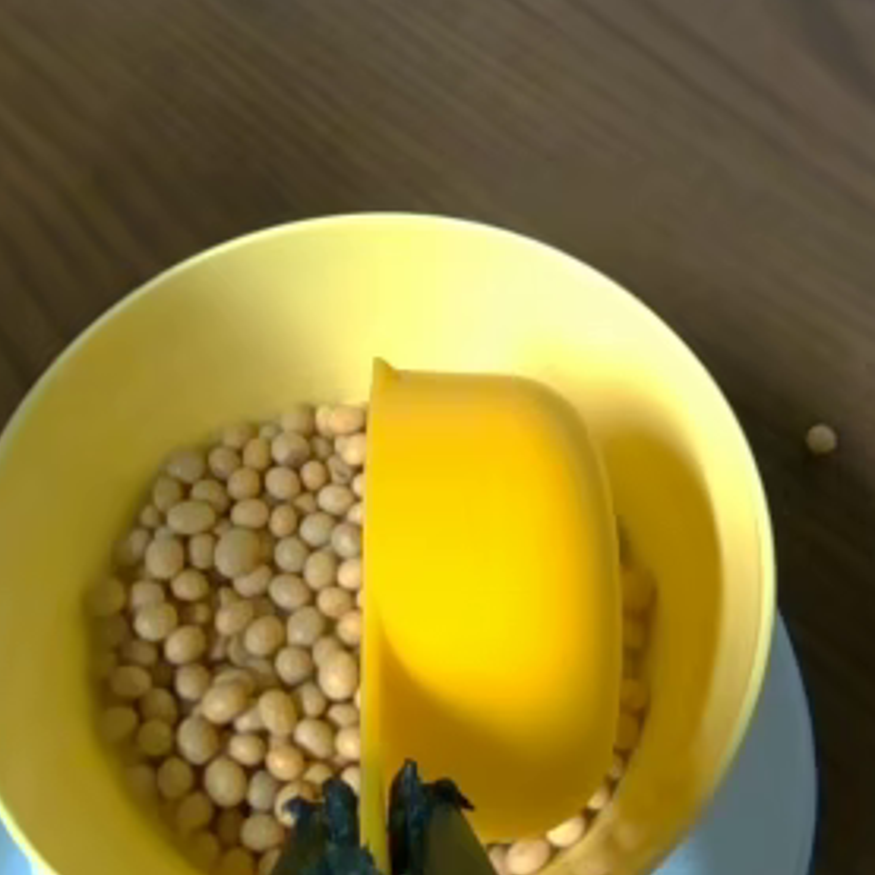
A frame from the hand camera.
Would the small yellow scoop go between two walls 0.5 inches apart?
No.
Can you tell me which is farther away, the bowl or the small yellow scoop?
The bowl.
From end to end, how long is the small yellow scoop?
2.2 inches.
